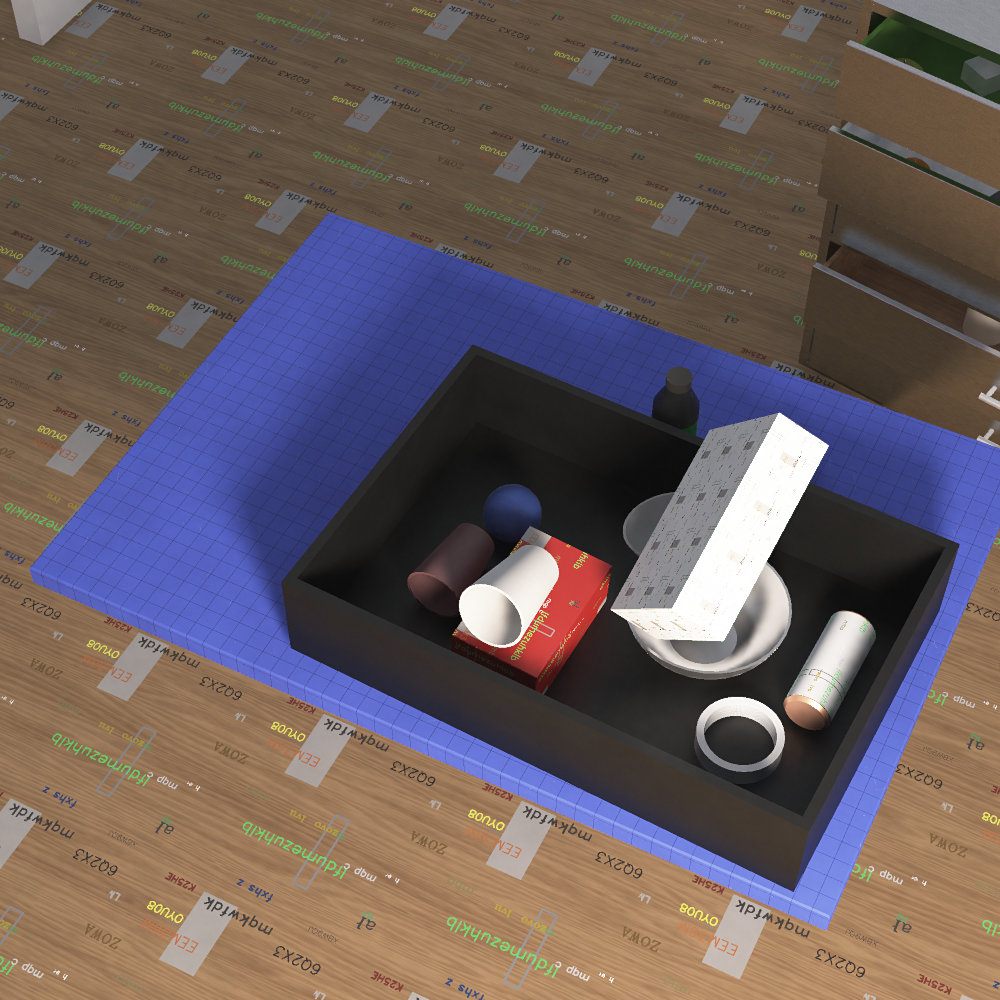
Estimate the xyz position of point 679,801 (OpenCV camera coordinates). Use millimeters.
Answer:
(178, 299, 1865)

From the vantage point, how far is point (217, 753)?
9.326 feet

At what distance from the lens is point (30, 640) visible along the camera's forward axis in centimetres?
297.5

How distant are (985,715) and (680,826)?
1.14 metres

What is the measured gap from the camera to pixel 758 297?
3476 millimetres

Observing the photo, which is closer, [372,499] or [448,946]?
[372,499]

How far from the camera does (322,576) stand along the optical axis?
2.03m

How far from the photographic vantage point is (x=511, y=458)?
7.332 feet

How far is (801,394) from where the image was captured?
2306 mm

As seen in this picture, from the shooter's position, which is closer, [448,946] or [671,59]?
[448,946]

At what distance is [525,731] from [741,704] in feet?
0.78

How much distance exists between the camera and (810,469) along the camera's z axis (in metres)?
1.85

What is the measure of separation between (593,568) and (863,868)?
0.92 m

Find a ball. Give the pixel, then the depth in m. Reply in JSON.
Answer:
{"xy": [511, 512], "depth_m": 2.105}

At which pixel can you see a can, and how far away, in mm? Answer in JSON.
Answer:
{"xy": [830, 670], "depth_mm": 1977}

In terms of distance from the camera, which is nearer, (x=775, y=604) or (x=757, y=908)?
(x=775, y=604)

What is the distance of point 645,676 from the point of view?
203.5 cm

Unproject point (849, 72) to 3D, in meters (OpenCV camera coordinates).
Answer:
(0.513, -0.628, 2.762)

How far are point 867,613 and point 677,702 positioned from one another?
0.815 ft
